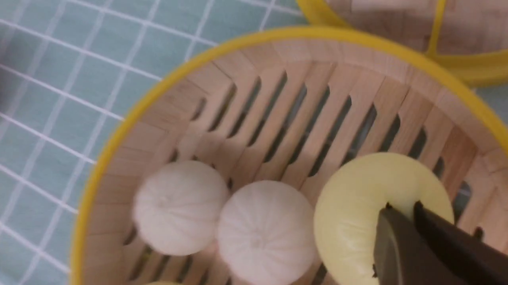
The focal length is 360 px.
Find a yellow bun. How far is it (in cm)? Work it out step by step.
Pixel: (383, 178)
Edge pixels: (321, 257), (428, 169)
Span in pixels = √((428 - 321)² + (257 - 169)²) = 139 px
Real span ≈ 4.8 cm
Depth = focal length · real span / span in pixels = 360 · 4.8 / 139 = 12.4 cm
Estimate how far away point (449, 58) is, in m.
0.206
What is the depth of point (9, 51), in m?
0.364
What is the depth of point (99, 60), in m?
0.333
